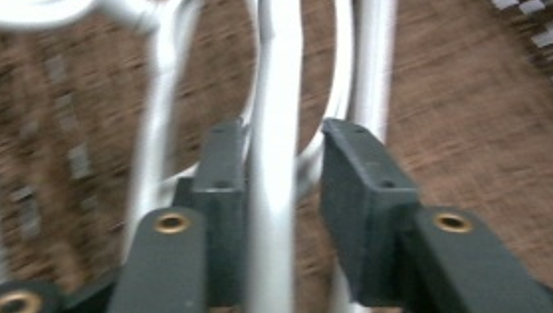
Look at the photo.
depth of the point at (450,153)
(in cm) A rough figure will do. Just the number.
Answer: 22
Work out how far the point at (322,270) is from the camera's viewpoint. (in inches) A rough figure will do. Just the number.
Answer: 8
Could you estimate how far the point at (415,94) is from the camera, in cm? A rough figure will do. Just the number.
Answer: 23
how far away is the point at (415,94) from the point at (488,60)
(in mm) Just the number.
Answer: 48
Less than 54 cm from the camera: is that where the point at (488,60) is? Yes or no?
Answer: Yes.
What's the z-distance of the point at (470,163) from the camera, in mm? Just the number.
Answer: 215
